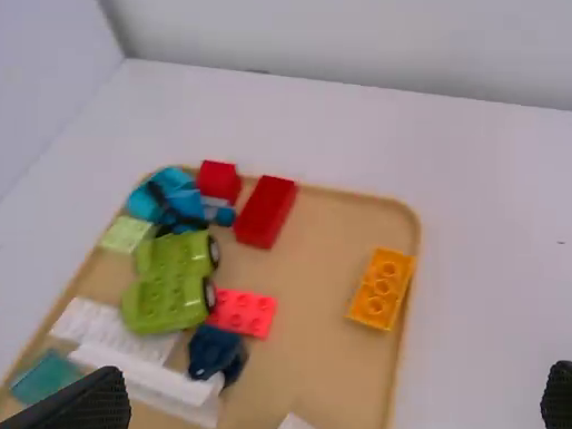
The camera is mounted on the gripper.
Should someone push the long red brick at (x=266, y=211) rightward, as the camera sees it, to bring it within the gripper's reach?
yes
Which side of the long red brick at (x=266, y=211) needs a block so the orange studded brick at (x=381, y=289) can't slide sideways into it, right or left, from the camera's view?
right
Would the orange studded brick at (x=381, y=289) get closer to the centre if the camera's view shifted left?
no
